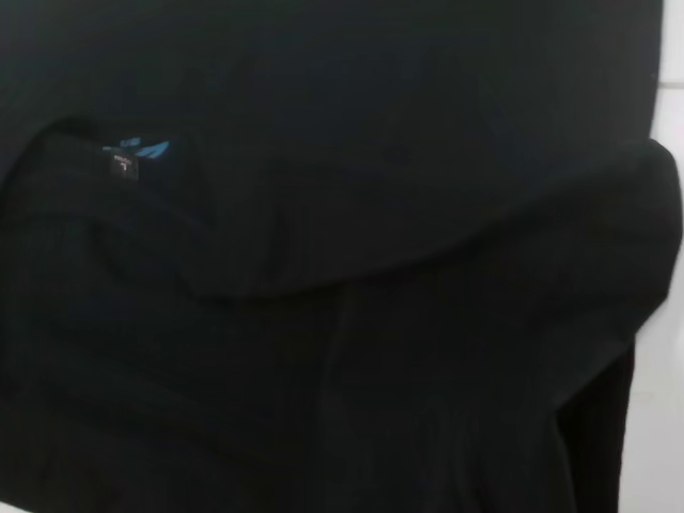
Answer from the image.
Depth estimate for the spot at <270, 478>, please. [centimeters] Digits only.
24.6

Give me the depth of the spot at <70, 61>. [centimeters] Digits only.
45.0

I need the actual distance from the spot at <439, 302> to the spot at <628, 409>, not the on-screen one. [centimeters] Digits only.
7.9

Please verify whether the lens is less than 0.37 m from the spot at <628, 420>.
yes

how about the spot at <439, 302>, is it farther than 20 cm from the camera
yes

